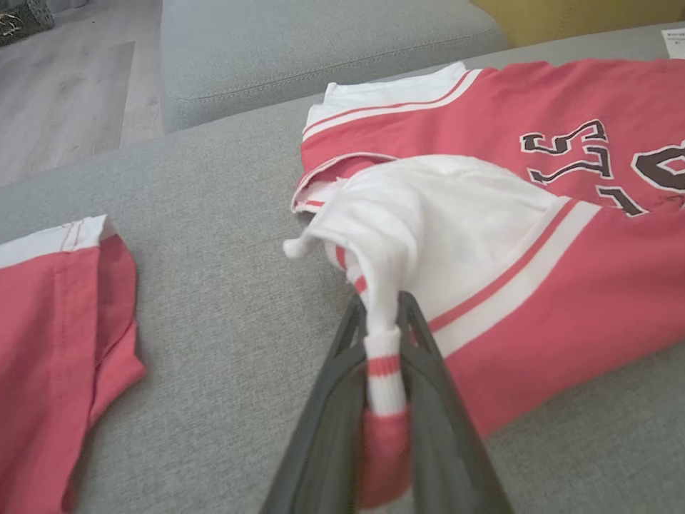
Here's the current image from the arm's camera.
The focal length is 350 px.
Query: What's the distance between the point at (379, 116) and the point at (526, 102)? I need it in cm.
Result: My estimate is 11.1 cm.
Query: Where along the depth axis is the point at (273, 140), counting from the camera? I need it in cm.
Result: 29.1 cm.
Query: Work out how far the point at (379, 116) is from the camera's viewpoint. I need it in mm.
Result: About 257 mm.
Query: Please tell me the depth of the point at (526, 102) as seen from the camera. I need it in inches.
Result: The camera is 9.8 in from the point at (526, 102).
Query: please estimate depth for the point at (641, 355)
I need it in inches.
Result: 4.9 in or so.
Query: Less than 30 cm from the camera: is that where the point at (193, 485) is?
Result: yes
